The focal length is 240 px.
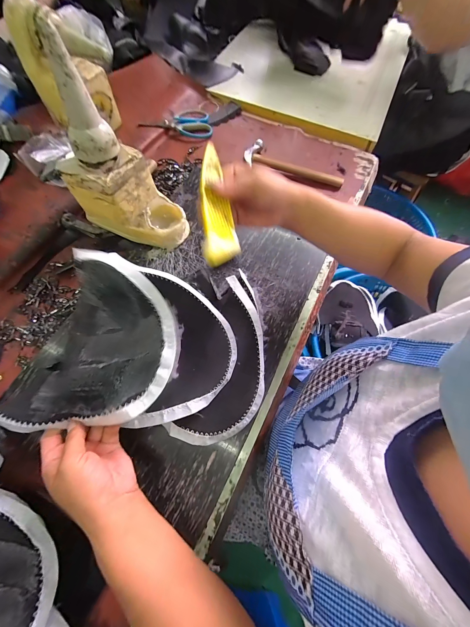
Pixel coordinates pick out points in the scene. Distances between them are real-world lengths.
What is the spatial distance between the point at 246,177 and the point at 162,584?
0.401 metres

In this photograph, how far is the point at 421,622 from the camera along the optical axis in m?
0.127

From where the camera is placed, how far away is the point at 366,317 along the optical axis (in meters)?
0.781

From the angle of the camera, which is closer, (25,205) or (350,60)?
(25,205)

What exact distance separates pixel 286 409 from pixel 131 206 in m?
0.430

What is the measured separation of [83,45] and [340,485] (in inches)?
30.95

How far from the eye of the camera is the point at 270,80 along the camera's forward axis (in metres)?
0.723

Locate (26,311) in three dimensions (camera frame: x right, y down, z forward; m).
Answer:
(-0.380, -0.003, 0.444)

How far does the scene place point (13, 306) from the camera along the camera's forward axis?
0.448 metres

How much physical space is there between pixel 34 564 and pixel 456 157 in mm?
1506

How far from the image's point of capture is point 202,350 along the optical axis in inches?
14.09

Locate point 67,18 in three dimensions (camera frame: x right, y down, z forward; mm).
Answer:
(-453, -800, 659)

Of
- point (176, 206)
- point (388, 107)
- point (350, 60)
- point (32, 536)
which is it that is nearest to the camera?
point (32, 536)

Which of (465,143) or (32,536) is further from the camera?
(465,143)

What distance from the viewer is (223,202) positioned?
0.263 m

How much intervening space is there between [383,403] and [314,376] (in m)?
0.089

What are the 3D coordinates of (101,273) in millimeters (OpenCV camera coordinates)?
(-175, -53, 320)

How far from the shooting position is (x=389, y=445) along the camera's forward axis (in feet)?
0.647

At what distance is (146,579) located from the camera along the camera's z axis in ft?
0.717

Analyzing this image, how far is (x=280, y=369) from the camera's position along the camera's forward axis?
41.4cm

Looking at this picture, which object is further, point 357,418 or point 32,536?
point 32,536

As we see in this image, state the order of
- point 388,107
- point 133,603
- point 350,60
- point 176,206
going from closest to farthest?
point 133,603 → point 176,206 → point 350,60 → point 388,107

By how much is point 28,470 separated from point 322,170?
804 mm
